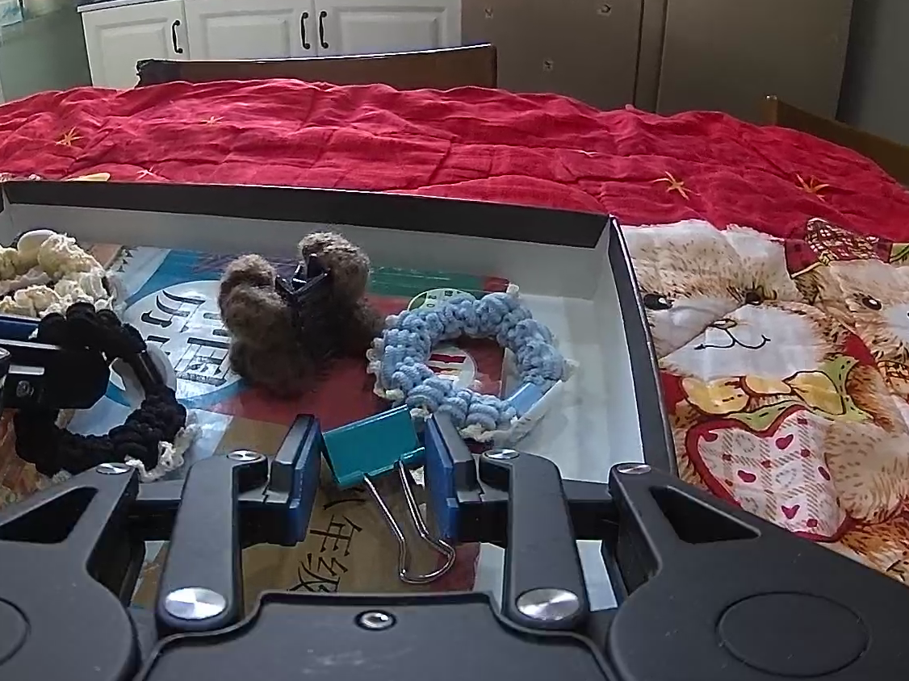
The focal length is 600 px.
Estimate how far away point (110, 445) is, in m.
0.16
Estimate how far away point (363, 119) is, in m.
0.45
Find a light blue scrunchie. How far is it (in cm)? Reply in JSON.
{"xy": [475, 357], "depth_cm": 20.8}
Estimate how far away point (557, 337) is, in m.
0.22
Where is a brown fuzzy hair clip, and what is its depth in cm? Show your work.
Pixel: (298, 316)
Opposite edges: (230, 338), (366, 294)
Size in the image = √((366 − 230)² + (338 − 294)²) = 143 px
Real size ≈ 4.6 cm
Depth = focal length × real size ÷ size in the image = 600 × 4.6 ÷ 143 = 19.3 cm
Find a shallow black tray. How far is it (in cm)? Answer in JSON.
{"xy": [298, 199], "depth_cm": 25.9}
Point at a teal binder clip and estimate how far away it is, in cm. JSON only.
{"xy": [366, 457], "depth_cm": 15.0}
